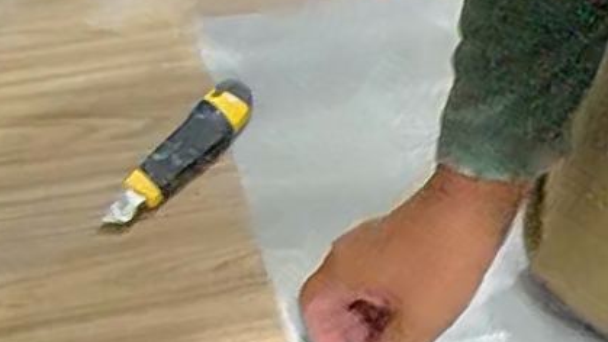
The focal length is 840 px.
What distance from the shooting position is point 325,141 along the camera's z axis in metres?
0.648

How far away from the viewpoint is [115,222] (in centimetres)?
58.5

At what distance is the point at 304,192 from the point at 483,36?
0.720 ft

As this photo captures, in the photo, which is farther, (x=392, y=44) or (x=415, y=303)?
(x=392, y=44)

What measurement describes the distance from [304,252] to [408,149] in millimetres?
112

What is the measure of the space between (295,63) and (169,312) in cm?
25.5

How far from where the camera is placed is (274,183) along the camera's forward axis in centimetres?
62.4

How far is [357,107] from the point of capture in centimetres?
66.6

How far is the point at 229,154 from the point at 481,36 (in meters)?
0.251

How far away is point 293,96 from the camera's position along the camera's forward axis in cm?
67.5

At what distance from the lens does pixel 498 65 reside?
0.437 meters

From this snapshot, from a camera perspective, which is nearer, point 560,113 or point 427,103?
point 560,113

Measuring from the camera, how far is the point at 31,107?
2.236ft

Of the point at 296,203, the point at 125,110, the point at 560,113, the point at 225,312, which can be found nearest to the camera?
the point at 560,113

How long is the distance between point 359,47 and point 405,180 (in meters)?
0.139

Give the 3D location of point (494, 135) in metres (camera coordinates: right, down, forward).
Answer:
(0.094, -0.018, 0.440)

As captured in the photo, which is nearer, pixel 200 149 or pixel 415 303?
pixel 415 303

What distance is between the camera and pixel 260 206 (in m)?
0.610

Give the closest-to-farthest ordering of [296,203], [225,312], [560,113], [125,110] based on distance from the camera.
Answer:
[560,113] < [225,312] < [296,203] < [125,110]

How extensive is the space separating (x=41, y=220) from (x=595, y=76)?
37.5 centimetres

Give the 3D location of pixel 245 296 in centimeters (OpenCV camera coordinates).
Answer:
(-3.8, 8.2, 55.0)

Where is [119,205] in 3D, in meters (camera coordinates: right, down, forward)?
(-0.132, 0.025, 0.591)

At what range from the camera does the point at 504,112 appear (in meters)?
0.439
